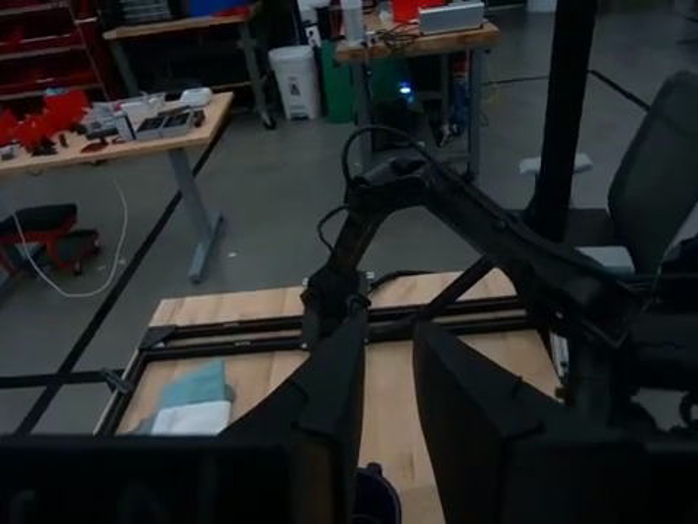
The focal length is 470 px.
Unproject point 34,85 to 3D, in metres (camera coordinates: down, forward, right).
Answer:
(-1.807, 4.801, -3.222)

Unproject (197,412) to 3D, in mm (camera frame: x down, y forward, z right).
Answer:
(238, 741, -240)

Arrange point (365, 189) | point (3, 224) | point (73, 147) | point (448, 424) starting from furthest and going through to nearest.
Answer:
point (3, 224), point (73, 147), point (365, 189), point (448, 424)

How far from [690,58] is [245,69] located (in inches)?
180.48

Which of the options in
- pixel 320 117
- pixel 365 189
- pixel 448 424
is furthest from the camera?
pixel 320 117

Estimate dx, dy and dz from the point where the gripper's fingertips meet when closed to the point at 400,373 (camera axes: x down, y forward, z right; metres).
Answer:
(0.168, 0.687, 0.076)

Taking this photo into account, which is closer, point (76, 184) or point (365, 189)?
point (365, 189)

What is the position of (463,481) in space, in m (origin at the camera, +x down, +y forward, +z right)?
(0.034, 0.073, 0.018)

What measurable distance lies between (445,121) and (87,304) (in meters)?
2.711

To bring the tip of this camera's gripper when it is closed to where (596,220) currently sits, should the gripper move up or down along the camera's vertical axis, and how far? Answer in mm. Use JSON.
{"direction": "up", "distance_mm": 174}

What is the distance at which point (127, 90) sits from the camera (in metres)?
5.071

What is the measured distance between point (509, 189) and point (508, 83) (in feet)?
7.361

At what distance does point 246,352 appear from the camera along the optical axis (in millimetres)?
879

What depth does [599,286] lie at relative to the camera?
1.466 feet

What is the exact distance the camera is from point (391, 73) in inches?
140.09

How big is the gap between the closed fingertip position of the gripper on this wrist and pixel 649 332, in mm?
415

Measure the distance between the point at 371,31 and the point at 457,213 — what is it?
85.19 inches

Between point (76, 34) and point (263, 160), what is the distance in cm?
246.6

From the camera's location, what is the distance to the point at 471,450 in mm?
69

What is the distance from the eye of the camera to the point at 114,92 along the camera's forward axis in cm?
496.7

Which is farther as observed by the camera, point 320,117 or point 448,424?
point 320,117

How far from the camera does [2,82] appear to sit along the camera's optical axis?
490.2 centimetres

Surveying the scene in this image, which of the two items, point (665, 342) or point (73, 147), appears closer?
point (665, 342)

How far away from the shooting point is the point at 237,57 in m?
4.910

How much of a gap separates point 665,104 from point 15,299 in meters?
3.329

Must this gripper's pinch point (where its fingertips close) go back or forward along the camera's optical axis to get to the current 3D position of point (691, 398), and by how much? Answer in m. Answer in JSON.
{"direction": "forward", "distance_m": 0.292}

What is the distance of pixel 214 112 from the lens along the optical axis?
8.393ft
